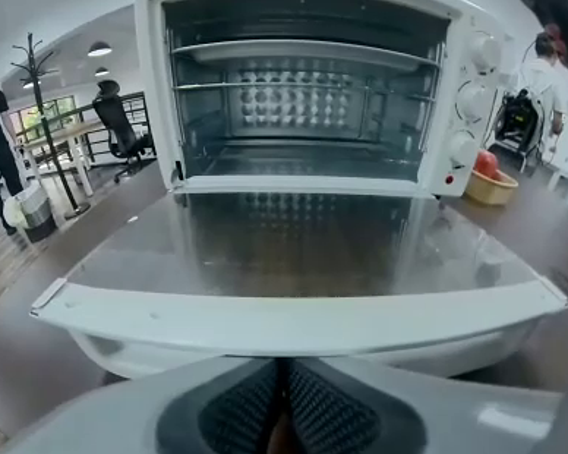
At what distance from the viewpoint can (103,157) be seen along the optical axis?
2.728 meters

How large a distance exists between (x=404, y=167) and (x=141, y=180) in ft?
1.512

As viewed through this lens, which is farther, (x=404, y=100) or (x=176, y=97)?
(x=404, y=100)

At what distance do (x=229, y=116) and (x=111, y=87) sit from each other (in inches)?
90.66

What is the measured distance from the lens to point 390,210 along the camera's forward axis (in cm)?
24.6

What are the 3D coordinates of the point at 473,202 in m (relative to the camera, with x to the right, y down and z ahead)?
(0.341, -0.048, 0.329)

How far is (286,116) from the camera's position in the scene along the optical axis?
1.498 ft

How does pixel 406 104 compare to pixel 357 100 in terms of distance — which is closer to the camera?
pixel 406 104

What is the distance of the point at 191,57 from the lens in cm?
22.4

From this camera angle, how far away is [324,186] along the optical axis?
278mm

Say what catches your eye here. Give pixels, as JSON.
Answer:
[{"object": "door", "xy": [299, 259]}]

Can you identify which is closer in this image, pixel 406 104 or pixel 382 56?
pixel 382 56

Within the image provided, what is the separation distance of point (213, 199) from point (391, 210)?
0.212m

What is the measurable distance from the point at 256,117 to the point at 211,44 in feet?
0.892

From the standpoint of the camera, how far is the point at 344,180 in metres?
0.291

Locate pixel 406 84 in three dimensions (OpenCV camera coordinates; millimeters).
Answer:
(186, -221, 285)

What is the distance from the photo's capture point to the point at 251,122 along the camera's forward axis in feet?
1.510

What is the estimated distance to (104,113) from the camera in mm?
1784
